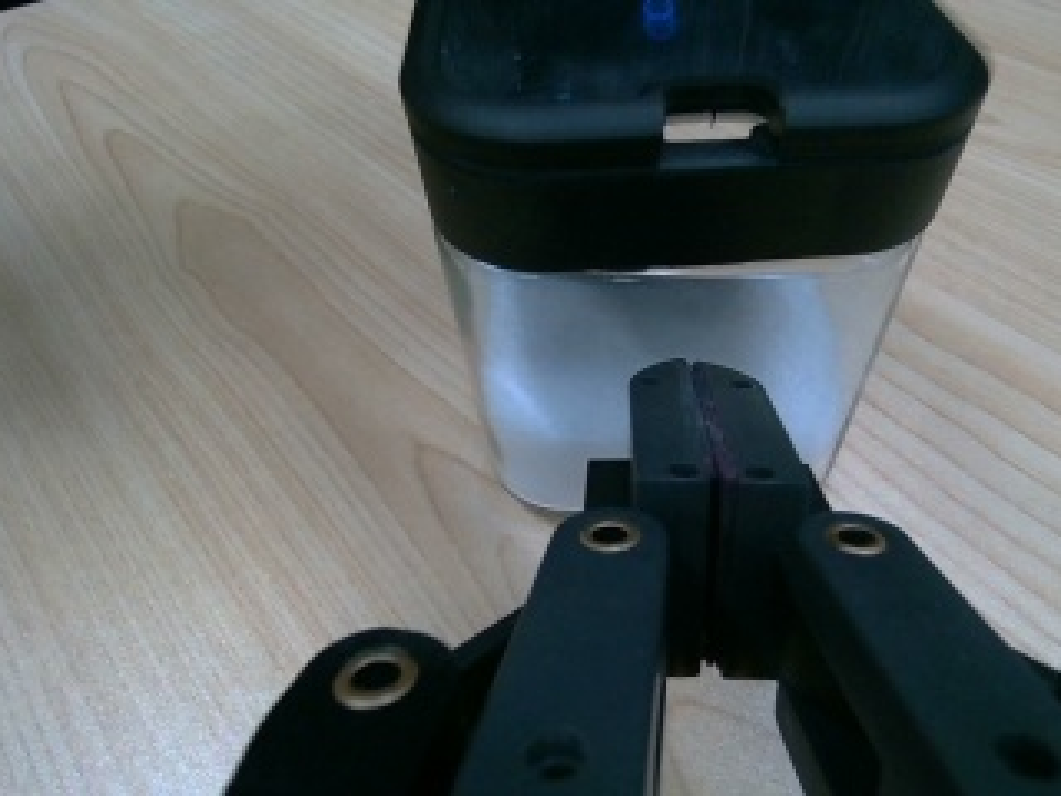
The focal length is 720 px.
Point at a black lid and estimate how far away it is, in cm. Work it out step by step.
Position in the image: (857, 174)
Endpoints: (412, 134), (966, 134)
Size in the image = 966 - 412 = 554 px
Real size ≈ 6.5 cm
Depth = focal length × real size / size in the image = 720 × 6.5 / 554 = 8.4 cm
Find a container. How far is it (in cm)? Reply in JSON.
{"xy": [691, 157], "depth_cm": 8.3}
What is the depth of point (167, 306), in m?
0.187
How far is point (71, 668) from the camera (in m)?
0.126
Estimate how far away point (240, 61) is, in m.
0.278
